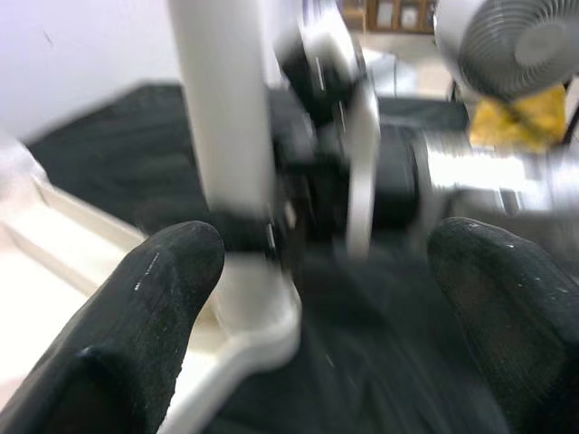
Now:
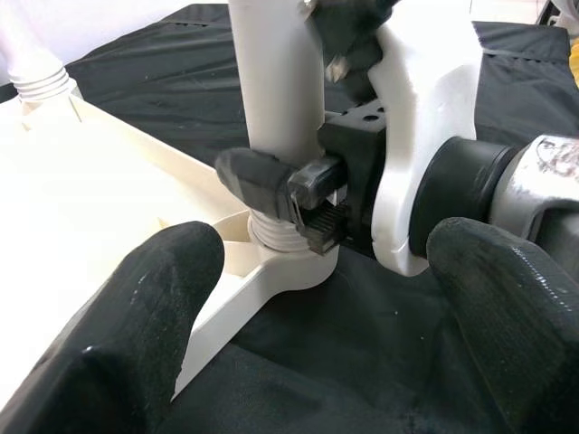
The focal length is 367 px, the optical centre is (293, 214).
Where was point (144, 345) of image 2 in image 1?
on the gripper
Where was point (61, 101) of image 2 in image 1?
[20, 188]
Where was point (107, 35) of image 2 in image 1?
[63, 119]
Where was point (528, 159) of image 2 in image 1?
moved
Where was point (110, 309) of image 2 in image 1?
on the gripper
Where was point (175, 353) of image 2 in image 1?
on the gripper
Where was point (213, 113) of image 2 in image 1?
[166, 191]
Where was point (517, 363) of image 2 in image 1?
on the gripper
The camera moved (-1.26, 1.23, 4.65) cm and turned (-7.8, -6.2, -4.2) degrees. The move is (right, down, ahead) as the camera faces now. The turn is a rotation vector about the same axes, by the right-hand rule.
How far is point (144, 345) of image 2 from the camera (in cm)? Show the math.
Same point in image 1: it moves with the camera, so can't triangulate
Depth by eye: about 6.0 cm
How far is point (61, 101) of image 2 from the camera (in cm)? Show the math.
Same point in image 1: (20, 188)
Lens distortion: small
With the camera's turn undone = (20, 188) rotated by (7.8, 6.2, 4.2) degrees = (76, 123)
Parallax in y = 123 - 101 = 22 px
Pixels from centre = 123 - 214 = -91 px
Depth = (focal length * move down - pixels from centre * move ahead) / parallax = (367 * 1.23 - (-91) * 4.65) / 22 = (451.41 - (-423.15)) / 22 = 874.56 / 22 = 39.8 cm
